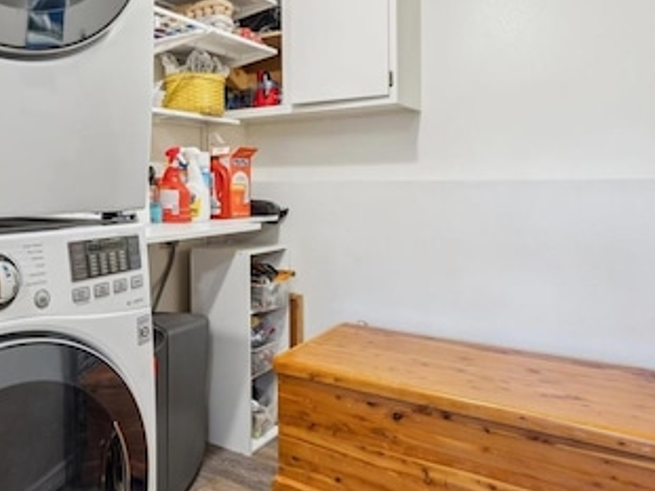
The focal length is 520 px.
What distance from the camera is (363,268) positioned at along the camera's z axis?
232 cm

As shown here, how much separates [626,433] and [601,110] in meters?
1.06

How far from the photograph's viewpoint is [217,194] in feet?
6.66

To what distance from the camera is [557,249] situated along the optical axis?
2.02m

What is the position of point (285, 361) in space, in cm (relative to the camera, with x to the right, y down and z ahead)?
(-16, 37, 179)

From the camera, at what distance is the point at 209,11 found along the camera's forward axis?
185 cm

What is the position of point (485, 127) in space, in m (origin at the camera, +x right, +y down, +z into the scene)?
(0.58, -0.47, 2.09)

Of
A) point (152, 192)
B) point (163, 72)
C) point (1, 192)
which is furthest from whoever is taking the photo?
point (163, 72)

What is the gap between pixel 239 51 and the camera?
6.91ft

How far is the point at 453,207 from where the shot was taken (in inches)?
84.4

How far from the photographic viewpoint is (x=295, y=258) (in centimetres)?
243

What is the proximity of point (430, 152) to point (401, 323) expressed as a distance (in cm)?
71

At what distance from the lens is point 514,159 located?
2.07 metres

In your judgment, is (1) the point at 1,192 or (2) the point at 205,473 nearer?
(1) the point at 1,192

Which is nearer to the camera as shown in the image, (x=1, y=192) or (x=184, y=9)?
(x=1, y=192)

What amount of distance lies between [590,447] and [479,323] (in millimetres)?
714

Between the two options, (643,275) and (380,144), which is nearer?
(643,275)

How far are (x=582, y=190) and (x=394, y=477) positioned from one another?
114cm

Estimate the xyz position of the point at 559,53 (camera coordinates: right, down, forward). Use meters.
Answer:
(0.81, -0.70, 1.96)

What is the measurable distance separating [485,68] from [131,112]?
5.30 feet

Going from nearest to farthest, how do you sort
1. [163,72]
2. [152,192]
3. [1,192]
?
1. [1,192]
2. [152,192]
3. [163,72]

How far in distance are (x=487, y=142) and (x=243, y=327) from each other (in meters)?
1.19

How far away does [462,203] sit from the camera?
2.13 m
